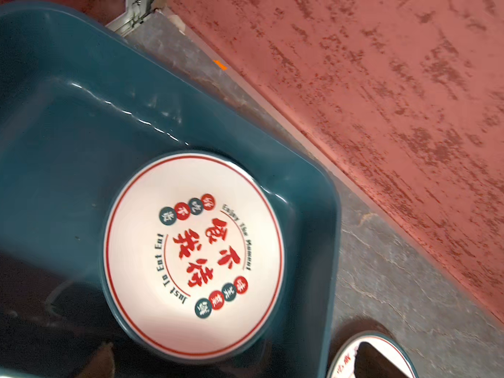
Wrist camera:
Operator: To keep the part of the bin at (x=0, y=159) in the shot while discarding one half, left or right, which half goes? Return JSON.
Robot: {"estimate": "right"}
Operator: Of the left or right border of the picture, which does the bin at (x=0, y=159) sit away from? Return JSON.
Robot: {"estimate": "right"}
